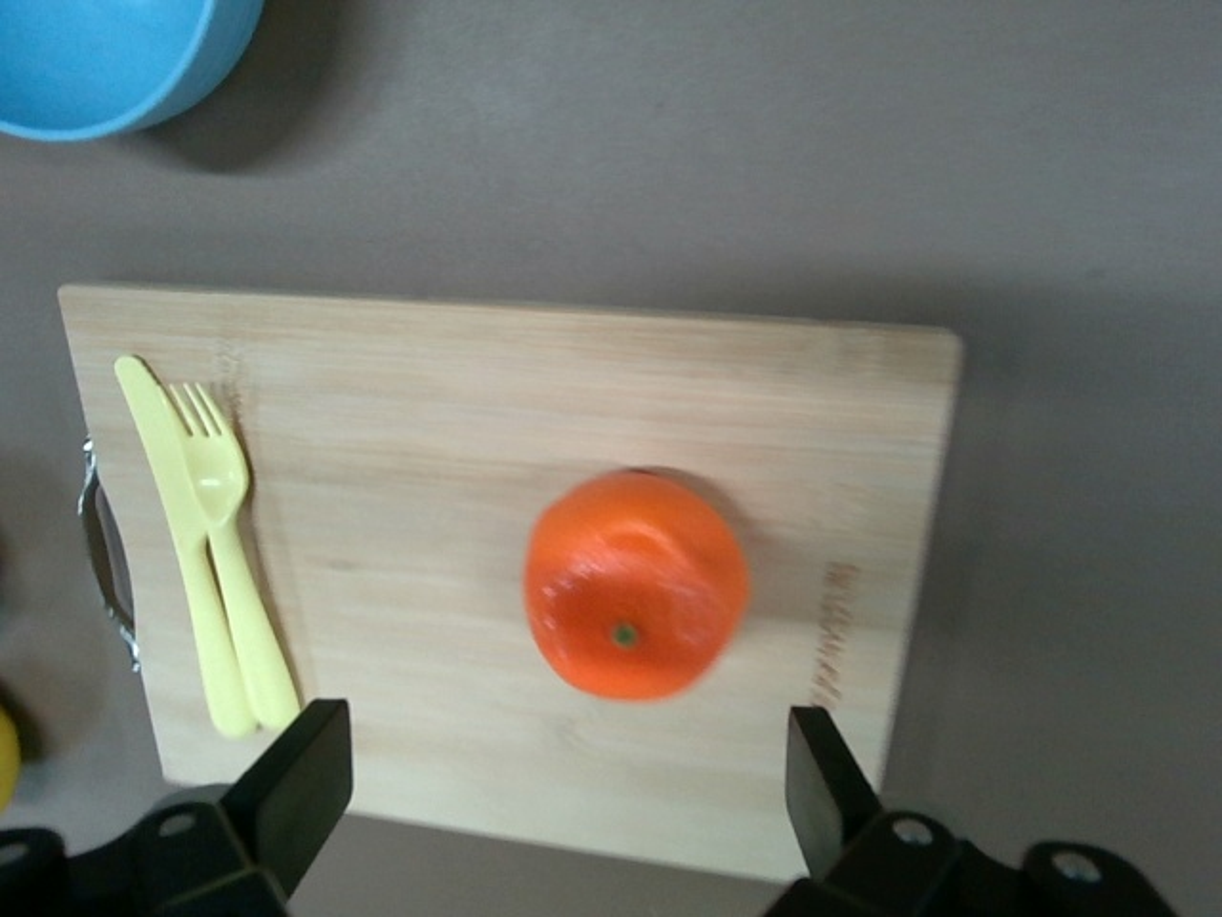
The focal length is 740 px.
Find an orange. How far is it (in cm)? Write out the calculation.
Pixel: (638, 581)
Edges: (550, 665), (709, 505)
Span in the image = sqrt((709 - 550)^2 + (665 - 505)^2) = 226 px
Actual span: about 7.3 cm
Depth = focal length * actual span / span in the image = 740 * 7.3 / 226 = 23.9 cm
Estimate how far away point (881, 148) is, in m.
0.235
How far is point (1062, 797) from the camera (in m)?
0.300
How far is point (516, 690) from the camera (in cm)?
31.0
